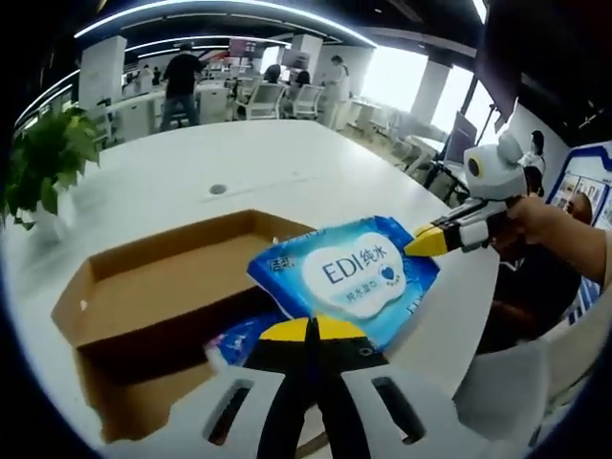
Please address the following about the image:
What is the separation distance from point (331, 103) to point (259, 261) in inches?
141.16

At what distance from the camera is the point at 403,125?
12.667 ft

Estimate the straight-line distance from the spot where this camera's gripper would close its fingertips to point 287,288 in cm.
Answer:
2.2

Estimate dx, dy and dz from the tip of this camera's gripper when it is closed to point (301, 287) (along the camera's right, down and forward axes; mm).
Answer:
(-6, -8, 16)

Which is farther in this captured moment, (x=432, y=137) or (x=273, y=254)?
(x=432, y=137)

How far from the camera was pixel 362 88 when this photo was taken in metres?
4.263

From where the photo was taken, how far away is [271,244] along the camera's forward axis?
0.274 meters

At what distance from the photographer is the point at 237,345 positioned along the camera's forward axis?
16.4 cm

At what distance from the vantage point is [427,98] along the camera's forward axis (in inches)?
132.79

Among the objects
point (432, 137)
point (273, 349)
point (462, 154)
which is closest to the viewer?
point (273, 349)

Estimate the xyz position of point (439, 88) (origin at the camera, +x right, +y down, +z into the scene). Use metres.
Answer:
(2.839, -3.149, 3.065)

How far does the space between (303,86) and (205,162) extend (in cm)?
275.3

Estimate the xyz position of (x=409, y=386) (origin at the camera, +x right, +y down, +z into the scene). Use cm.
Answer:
(3.0, 5.0, 4.3)

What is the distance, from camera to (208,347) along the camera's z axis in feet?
0.532

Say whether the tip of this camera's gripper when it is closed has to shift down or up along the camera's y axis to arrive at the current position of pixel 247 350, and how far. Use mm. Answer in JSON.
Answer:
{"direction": "down", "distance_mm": 68}

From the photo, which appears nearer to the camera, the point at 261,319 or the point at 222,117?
the point at 261,319

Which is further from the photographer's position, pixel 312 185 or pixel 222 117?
pixel 222 117

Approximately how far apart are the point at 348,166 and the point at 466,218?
1.719ft

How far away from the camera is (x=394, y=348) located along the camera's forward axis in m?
0.237

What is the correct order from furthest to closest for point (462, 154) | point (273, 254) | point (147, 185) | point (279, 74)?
point (279, 74) > point (462, 154) > point (147, 185) > point (273, 254)

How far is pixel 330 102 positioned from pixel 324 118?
0.313 meters

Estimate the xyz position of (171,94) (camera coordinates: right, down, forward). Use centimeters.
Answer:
(-170.1, -160.7, 156.4)

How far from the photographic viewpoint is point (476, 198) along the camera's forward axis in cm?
19.6

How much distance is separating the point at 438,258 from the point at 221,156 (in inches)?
25.60

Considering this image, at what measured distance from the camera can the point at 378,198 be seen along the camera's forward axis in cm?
53.9

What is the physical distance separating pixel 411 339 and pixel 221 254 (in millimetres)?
309

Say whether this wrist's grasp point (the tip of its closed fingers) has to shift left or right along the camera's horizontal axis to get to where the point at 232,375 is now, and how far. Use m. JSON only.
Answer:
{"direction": "left", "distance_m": 0.024}
